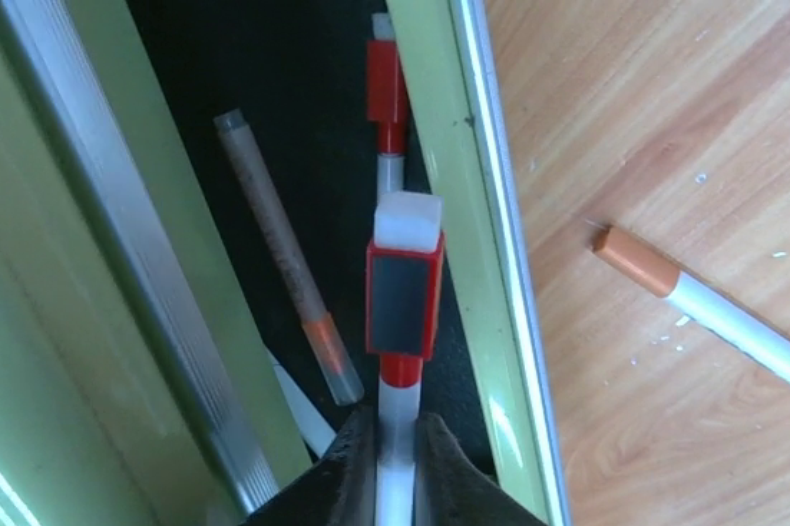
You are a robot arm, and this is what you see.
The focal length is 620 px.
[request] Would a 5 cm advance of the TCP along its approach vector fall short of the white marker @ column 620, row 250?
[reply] yes
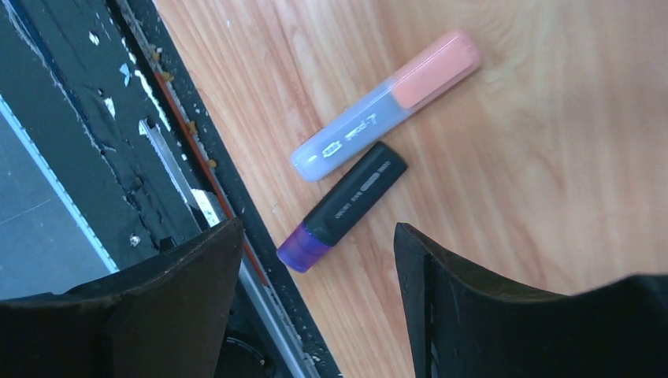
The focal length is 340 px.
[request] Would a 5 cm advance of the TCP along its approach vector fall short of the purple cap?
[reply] no
